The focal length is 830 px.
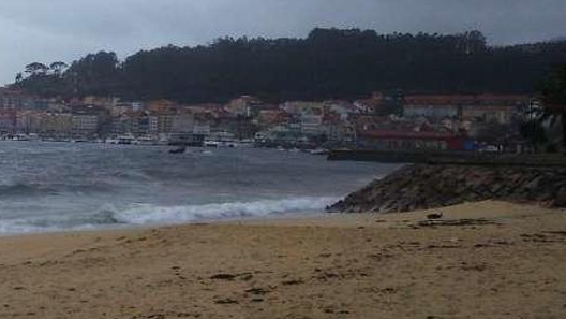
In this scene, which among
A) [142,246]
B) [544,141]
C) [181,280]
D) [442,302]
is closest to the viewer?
[442,302]

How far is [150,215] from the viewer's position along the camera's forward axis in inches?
1035

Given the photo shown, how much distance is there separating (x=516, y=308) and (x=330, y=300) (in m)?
1.92

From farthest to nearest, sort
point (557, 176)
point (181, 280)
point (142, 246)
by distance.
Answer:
point (557, 176) → point (142, 246) → point (181, 280)

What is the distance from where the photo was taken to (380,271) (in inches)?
434

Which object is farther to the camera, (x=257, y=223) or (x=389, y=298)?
(x=257, y=223)

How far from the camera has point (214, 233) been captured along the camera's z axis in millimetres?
17178

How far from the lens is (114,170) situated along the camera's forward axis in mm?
59885

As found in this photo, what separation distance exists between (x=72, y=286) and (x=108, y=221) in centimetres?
1438

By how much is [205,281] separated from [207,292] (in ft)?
2.60

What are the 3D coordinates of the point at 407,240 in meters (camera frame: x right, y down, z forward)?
(2.35, 1.52, 15.67)

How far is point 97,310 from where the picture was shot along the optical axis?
844 cm

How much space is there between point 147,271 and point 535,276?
517 centimetres

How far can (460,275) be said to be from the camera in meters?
10.6

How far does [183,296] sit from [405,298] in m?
2.44

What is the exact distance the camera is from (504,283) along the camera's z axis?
10055 mm

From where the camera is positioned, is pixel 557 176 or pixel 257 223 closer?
pixel 257 223

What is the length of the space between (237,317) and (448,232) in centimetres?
1006

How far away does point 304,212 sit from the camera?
102 ft

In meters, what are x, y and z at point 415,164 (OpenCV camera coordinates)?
(6.24, 0.26, 39.30)

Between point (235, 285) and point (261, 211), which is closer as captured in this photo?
point (235, 285)

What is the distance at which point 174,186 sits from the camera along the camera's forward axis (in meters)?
45.2

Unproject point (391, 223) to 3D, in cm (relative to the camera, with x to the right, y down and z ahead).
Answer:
(277, 164, 2115)
